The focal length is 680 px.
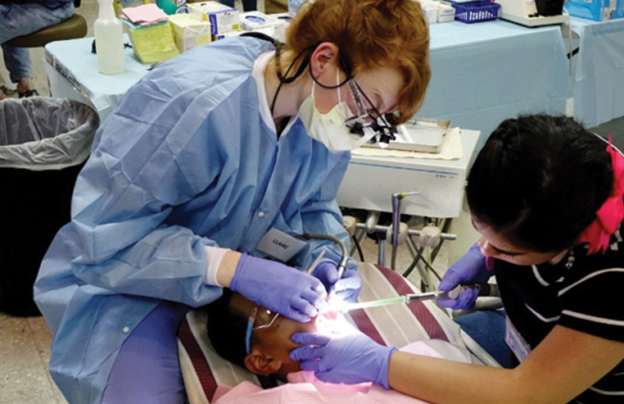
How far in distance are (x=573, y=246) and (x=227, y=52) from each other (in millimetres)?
834

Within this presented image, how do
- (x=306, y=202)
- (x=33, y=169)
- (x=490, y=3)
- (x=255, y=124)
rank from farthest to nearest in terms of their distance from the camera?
1. (x=490, y=3)
2. (x=33, y=169)
3. (x=306, y=202)
4. (x=255, y=124)

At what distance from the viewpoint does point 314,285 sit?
142cm

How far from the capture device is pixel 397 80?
1.37 metres

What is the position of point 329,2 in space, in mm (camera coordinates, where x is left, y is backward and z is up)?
(-35, -1371, 400)

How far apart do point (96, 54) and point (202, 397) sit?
1764 millimetres

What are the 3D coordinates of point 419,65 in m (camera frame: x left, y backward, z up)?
(-0.22, -1.37, 0.27)

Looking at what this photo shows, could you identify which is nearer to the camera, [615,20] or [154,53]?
[154,53]

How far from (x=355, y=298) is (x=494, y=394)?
495 millimetres

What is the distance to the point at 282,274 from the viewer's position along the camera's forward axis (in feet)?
4.57

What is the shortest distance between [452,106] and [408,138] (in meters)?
1.04

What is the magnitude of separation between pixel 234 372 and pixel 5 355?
1307mm

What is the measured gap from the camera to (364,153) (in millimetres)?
1920

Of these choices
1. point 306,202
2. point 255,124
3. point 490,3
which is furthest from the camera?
point 490,3

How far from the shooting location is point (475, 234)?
2.25 metres

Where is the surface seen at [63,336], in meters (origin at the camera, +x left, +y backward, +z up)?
(0.53, -1.45, -0.29)

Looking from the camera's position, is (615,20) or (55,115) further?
(615,20)

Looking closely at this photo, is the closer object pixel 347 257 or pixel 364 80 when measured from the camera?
pixel 364 80

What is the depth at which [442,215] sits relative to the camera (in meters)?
1.88

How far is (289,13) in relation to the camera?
2979 millimetres

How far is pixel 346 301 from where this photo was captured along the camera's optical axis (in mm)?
1566

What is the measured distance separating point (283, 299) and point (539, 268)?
19.5 inches

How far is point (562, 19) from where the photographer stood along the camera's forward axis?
311cm
